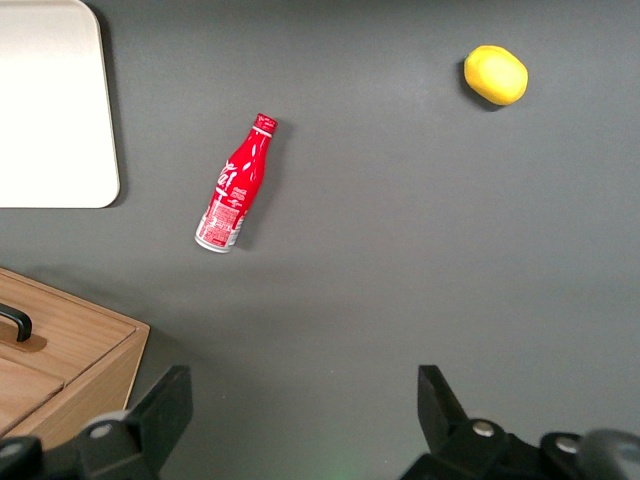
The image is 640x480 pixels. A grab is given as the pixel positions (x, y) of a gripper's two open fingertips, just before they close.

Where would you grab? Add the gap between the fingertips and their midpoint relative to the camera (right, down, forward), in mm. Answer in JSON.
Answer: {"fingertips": [[217, 172], [265, 196]], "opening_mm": 71, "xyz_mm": [-111, -75, 514]}

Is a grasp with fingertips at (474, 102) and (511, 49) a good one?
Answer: Yes

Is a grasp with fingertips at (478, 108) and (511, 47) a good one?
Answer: Yes

